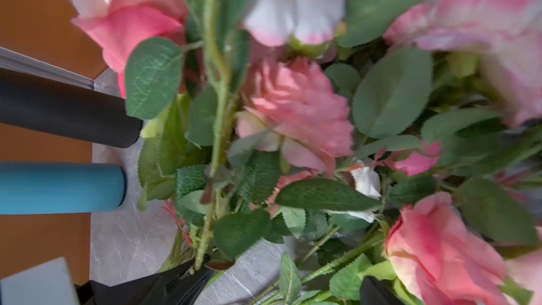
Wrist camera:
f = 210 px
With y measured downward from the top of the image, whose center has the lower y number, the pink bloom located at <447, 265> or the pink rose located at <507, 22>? the pink rose
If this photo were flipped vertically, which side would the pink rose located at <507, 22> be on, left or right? right
